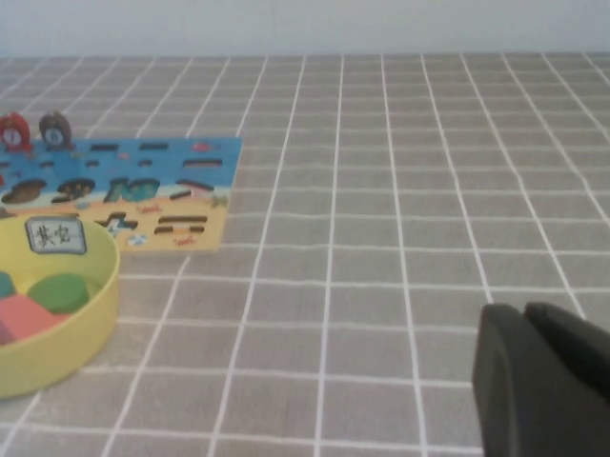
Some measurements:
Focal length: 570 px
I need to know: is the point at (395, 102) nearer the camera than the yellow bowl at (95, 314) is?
no
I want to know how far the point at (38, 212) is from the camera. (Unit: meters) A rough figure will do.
roughly 0.44 m
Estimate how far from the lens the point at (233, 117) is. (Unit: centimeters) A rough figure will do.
roughly 58 cm
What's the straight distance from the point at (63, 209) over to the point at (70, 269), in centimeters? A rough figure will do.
roughly 10 cm
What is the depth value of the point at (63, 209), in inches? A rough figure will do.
roughly 17 in
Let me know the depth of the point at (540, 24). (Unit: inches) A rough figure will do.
roughly 28 in
